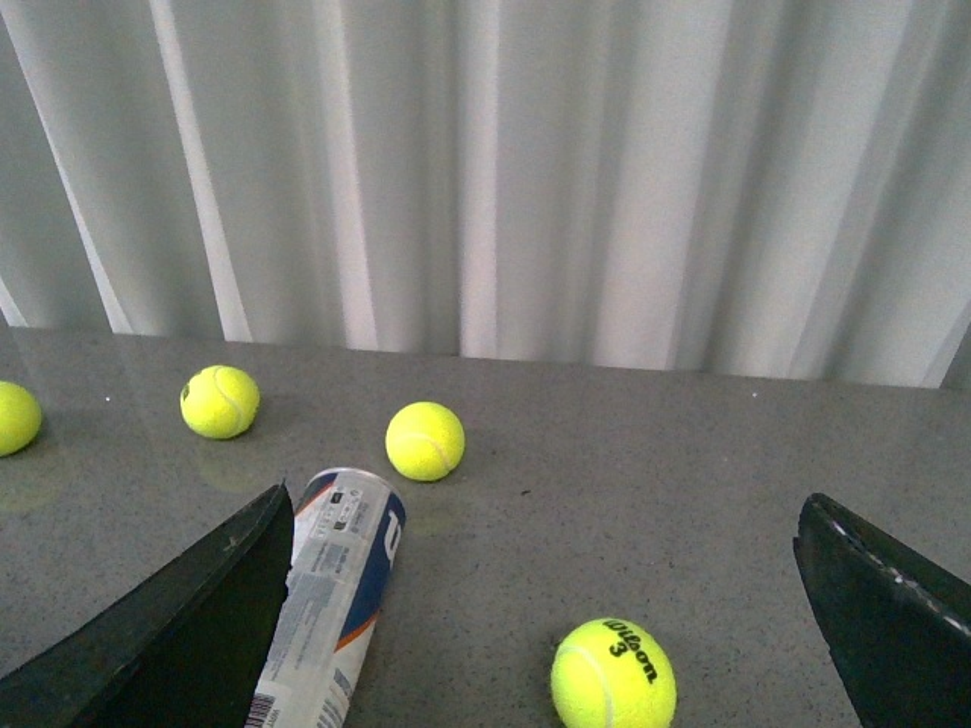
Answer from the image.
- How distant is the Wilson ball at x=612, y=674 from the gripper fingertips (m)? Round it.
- 0.24m
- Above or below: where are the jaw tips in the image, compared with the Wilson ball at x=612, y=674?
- above
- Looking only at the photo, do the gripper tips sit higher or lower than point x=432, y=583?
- higher
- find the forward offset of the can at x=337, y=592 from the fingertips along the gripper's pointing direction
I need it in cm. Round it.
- 15cm
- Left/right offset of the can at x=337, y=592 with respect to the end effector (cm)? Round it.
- left: 9cm
